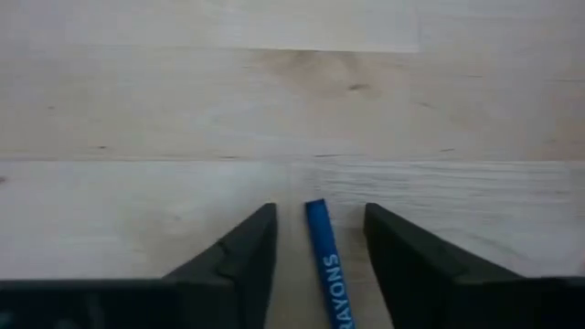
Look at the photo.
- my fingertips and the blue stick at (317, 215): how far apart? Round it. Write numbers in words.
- one centimetre
